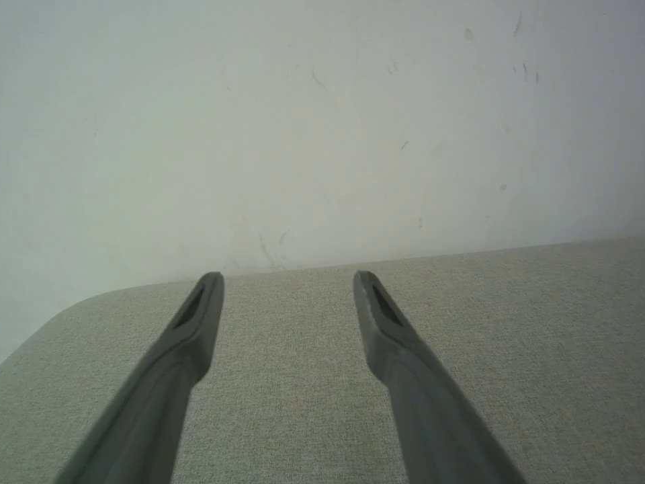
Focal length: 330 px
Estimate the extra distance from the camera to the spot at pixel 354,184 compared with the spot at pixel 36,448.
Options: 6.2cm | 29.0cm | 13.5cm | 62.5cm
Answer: 29.0cm
